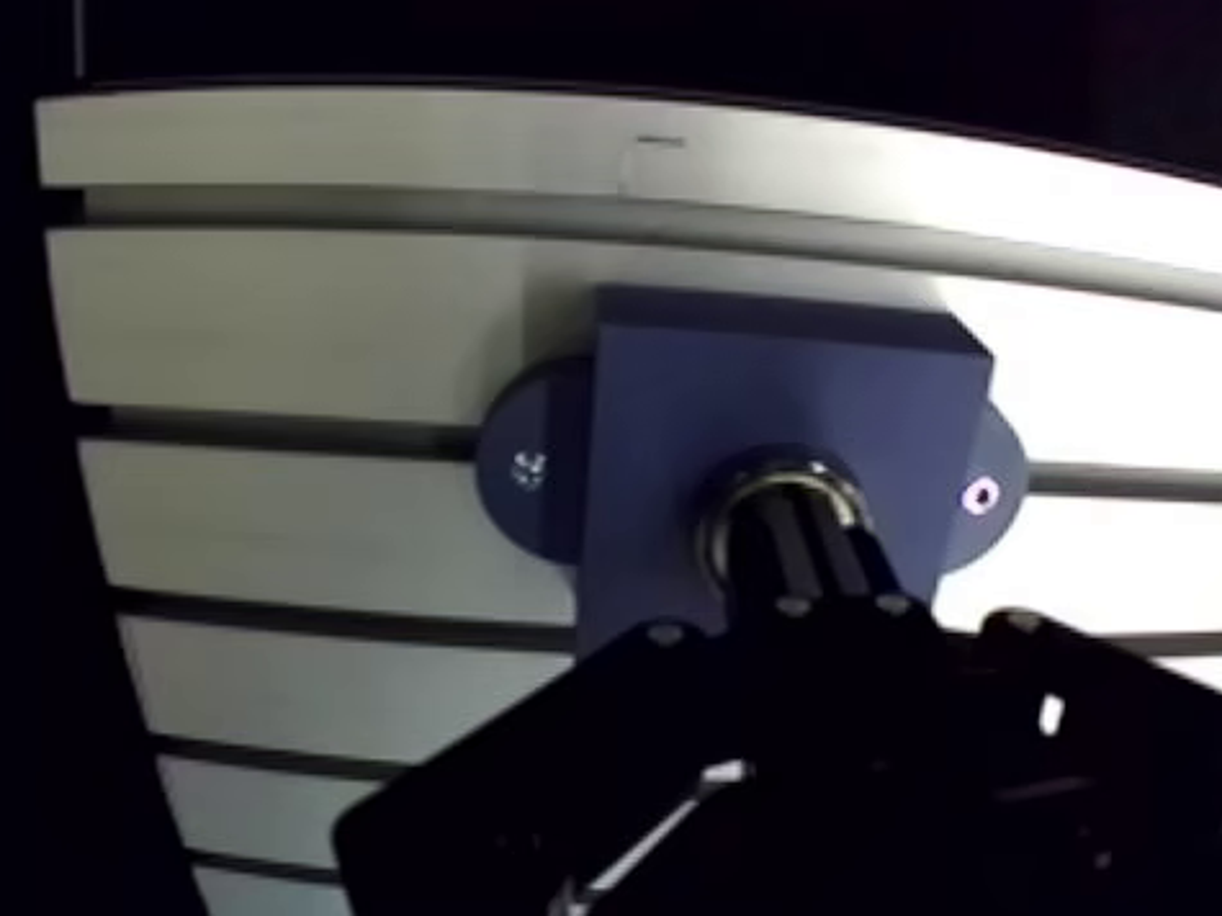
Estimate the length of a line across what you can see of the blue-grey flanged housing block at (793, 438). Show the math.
True span ≈ 10.3 cm
Opposite edges: (480, 491), (990, 405)
Apparent span = √((990 − 480)² + (491 − 405)²) = 517 px
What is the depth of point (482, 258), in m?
0.190
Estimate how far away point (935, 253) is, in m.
0.196
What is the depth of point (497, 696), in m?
0.238
